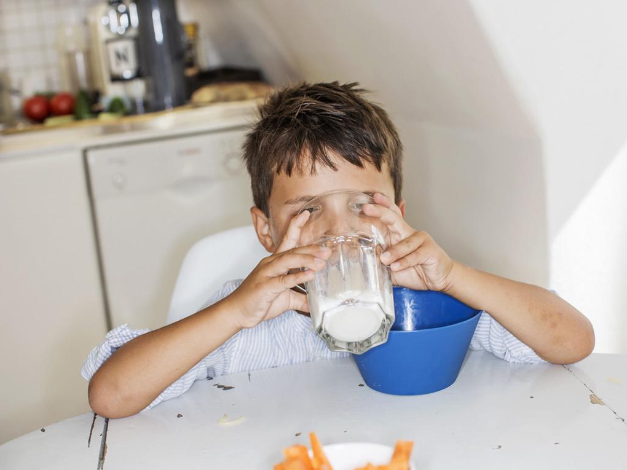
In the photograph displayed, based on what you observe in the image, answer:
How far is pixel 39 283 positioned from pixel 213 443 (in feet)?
4.72

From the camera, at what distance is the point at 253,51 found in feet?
9.08

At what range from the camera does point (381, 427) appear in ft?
2.59

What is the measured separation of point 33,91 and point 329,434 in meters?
2.23

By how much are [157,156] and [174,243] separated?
0.90 feet

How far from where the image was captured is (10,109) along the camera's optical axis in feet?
8.54

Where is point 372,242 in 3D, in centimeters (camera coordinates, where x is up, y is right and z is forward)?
(-1, 7, 83)

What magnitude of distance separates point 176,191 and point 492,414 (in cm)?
159

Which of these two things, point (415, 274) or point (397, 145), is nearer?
point (415, 274)

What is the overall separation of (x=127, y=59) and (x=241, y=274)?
1.29 m

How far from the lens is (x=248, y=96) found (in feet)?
8.11

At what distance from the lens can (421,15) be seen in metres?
1.39

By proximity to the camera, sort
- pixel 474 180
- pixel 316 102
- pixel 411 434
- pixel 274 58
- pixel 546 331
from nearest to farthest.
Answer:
1. pixel 411 434
2. pixel 546 331
3. pixel 316 102
4. pixel 474 180
5. pixel 274 58

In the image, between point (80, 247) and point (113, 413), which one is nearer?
point (113, 413)

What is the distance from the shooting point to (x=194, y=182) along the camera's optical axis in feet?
7.39

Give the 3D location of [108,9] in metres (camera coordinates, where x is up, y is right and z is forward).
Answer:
(0.72, -0.66, 2.33)

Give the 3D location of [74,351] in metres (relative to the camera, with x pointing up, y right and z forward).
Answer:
(-0.34, -0.70, 2.12)

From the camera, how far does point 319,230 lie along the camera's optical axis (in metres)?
0.86

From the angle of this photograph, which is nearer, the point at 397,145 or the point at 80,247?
the point at 397,145

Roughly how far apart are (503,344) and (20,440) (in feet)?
1.97

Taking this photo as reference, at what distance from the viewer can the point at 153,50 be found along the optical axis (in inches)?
91.4

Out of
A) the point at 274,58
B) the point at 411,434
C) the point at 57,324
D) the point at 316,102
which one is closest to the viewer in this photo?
the point at 411,434

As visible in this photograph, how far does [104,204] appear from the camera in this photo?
84.4 inches
